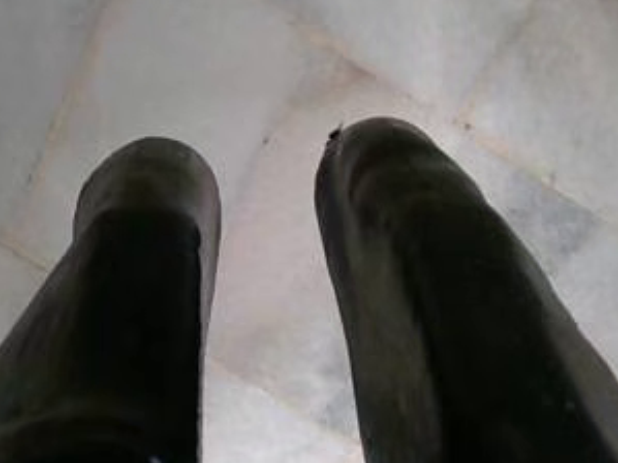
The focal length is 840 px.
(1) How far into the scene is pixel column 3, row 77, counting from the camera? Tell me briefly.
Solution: The depth is 0.615 metres.
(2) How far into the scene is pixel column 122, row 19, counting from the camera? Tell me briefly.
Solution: The depth is 0.626 metres.
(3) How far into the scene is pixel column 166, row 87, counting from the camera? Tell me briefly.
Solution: The depth is 0.631 metres.
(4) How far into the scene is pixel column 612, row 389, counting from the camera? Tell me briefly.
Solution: The depth is 0.110 metres.
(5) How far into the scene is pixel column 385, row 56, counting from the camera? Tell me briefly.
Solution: The depth is 0.655 metres.
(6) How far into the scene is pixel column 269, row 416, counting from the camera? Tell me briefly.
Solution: The depth is 0.659 metres.
